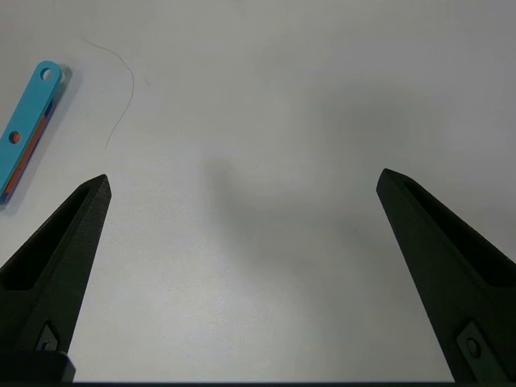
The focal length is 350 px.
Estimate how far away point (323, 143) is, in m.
0.226
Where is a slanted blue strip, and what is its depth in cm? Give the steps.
Position in the image: (41, 89)
Endpoints: (3, 132), (28, 145)
Span in the image = sqrt((28 - 3)^2 + (145 - 132)^2) = 28 px
Real span: about 2.1 cm
Distance from the camera = focal length * real span / span in the image = 350 * 2.1 / 28 = 26.2 cm
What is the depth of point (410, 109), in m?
0.220
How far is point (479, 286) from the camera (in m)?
0.074
